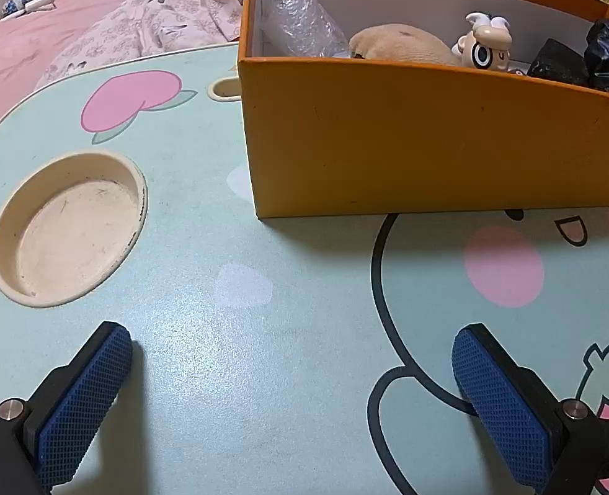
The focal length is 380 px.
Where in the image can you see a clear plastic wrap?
(302, 20)

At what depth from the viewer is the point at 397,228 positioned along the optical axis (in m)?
0.136

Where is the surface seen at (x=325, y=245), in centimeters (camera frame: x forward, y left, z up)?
(13.1, -0.7, 0.1)

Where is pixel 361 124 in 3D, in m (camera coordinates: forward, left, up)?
(0.101, -0.016, 0.034)

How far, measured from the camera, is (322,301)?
0.120 metres

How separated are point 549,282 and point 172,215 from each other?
0.147 m

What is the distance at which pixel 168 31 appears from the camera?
0.532 m

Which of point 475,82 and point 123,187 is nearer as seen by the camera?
point 475,82

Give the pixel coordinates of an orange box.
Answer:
(448, 151)

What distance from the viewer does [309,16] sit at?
153 millimetres

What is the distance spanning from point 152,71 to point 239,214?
0.382 ft

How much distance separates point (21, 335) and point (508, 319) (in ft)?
0.554

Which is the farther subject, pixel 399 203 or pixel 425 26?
pixel 425 26

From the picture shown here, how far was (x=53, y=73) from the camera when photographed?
528 millimetres

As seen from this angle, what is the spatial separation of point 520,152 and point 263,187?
0.290 ft

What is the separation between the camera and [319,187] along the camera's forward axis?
12.4 centimetres

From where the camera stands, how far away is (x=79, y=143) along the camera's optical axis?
0.151 metres

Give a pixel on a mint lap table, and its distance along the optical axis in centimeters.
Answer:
[231,299], 11.8 centimeters

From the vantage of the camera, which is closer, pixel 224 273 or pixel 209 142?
pixel 224 273

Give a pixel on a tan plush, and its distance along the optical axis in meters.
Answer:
(402, 44), 0.149 meters

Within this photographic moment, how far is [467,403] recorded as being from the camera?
0.339 ft
